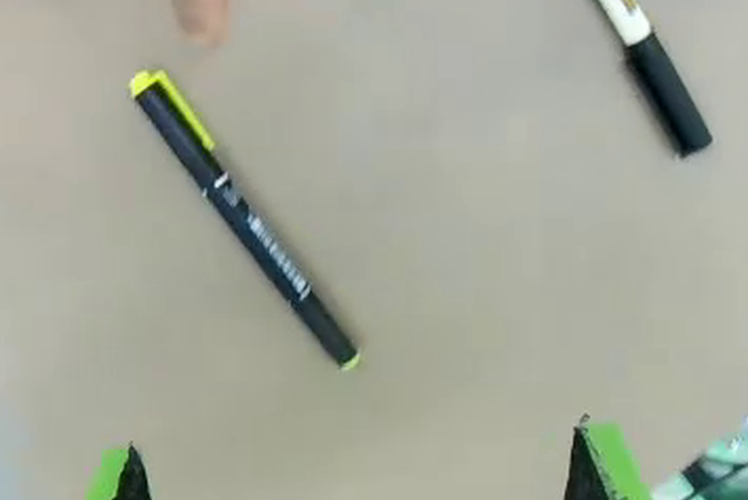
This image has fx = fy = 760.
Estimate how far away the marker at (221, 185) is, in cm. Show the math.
Physical size ≈ 13.5 cm
Edges: (140, 72), (353, 368)
Size in the image = sqrt((353 - 140)^2 + (368 - 72)^2) = 365 px
Distance = focal length * physical size / size in the image = 760 * 13.5 / 365 = 28.1 cm
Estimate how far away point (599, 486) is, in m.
0.116
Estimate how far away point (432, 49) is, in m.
0.268
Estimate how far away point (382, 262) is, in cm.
28.5
